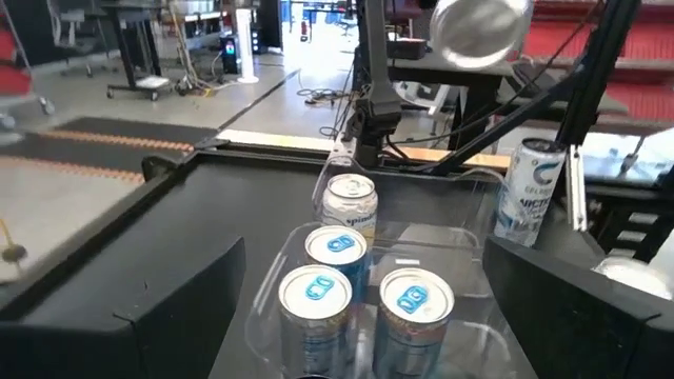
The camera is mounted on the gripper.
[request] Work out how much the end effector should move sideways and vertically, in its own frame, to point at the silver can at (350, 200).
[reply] Right 1 mm, down 85 mm.
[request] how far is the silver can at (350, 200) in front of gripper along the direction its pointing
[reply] 267 mm.
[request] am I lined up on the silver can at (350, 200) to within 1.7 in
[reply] Nope.
